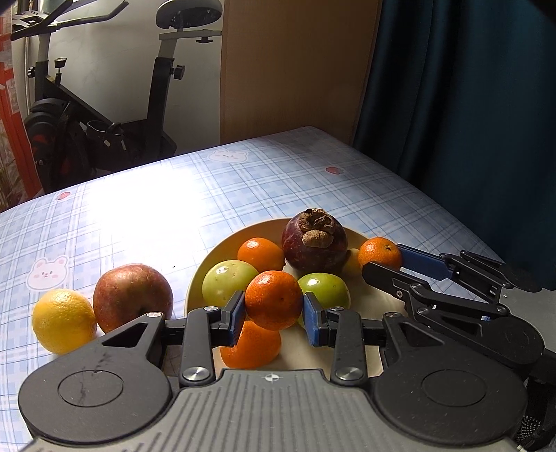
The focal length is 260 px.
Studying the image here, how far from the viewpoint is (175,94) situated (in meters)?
1.05

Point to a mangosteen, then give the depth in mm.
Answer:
(314, 239), 212 mm

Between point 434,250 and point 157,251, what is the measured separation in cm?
34.8

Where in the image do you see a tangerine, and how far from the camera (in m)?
(273, 298), 0.134 m

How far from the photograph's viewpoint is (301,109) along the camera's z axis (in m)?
0.55

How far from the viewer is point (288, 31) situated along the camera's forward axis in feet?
1.36

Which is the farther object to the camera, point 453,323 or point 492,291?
point 492,291

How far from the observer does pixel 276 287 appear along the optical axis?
136mm

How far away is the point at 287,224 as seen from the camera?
0.25 meters

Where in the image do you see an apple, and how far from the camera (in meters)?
(132, 296), 0.162 meters

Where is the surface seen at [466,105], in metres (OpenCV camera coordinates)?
(0.334, -0.224, 0.316)

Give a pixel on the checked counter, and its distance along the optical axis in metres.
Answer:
(138, 208), 0.313 metres

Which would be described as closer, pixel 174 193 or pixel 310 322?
pixel 310 322

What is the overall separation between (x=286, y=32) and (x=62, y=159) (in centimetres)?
106.0

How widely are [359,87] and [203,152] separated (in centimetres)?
38.4

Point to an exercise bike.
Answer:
[104, 115]

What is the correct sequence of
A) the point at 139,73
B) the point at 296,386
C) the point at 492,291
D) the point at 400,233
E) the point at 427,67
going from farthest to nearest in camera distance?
the point at 139,73 > the point at 427,67 > the point at 400,233 > the point at 492,291 > the point at 296,386

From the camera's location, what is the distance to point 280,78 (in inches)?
19.31

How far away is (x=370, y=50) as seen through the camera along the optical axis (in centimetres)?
44.2

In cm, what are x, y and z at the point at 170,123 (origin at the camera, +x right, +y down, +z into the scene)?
(-51.1, -55.2, 113.5)

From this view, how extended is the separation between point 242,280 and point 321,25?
531 mm

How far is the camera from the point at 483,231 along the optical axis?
13.81 inches

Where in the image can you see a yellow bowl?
(208, 264)
